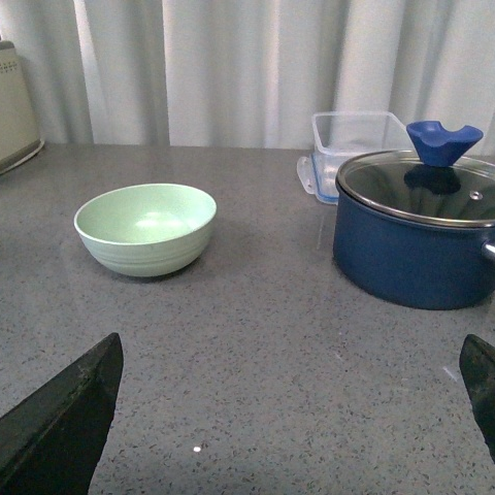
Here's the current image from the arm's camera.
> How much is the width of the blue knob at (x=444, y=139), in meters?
0.047 m, roughly.
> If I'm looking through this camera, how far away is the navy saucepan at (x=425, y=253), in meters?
It's roughly 0.322 m from the lens.
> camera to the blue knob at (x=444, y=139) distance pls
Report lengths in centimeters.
33.8 cm from the camera.
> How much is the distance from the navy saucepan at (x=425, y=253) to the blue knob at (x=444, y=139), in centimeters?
Looks like 9.8 cm.
